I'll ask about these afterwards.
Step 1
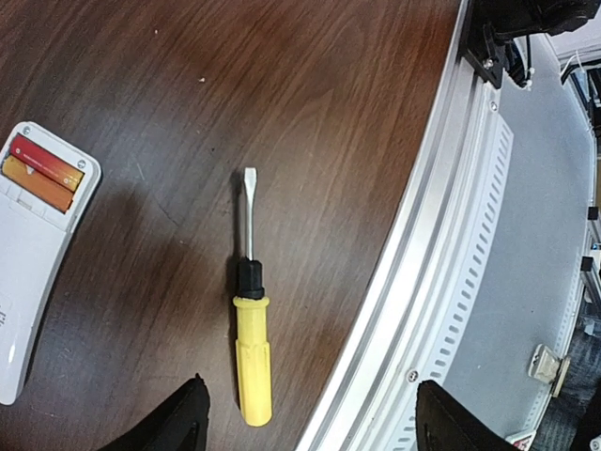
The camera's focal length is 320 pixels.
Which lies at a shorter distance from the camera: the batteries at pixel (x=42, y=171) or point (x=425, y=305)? the batteries at pixel (x=42, y=171)
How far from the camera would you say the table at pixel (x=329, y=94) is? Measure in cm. 19.0 cm
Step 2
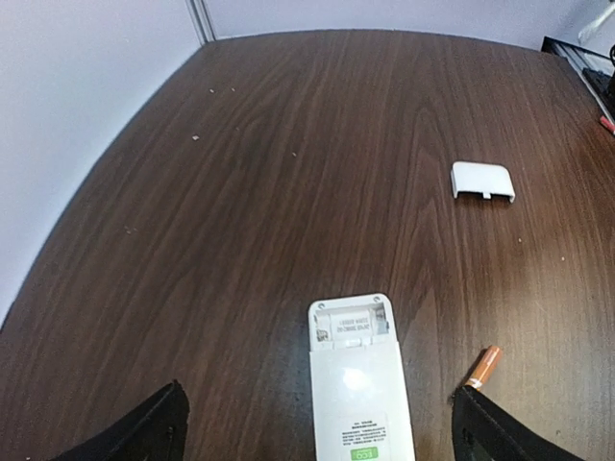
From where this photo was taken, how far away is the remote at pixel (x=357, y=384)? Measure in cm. 17.3 cm
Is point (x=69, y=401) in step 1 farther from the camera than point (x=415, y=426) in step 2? no
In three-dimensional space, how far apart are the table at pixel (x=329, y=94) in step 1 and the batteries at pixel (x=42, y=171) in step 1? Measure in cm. 17.0 cm
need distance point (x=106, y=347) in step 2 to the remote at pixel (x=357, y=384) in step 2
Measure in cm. 20.5 cm
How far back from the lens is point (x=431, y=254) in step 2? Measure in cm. 23.1 cm
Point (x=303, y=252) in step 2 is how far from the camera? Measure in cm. 24.8 cm
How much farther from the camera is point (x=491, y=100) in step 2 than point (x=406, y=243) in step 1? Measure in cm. 10.8 cm
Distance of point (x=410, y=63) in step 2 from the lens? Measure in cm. 39.5 cm
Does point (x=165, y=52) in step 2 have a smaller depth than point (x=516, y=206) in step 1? no
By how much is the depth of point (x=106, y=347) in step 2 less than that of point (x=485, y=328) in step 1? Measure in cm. 5.9 cm
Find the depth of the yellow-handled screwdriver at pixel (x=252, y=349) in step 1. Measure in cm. 15.7 cm
